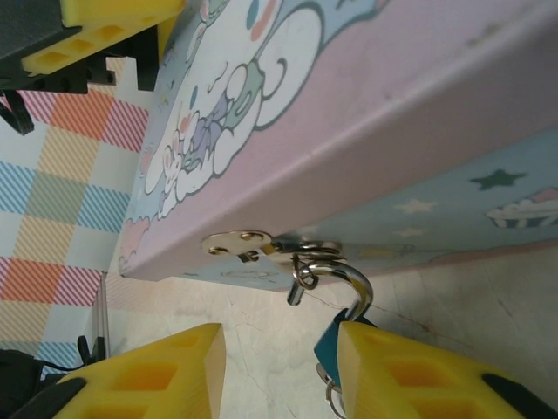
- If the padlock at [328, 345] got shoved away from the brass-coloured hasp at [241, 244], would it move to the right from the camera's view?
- yes
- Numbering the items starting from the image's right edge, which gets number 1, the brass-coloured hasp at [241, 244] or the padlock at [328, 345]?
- the padlock
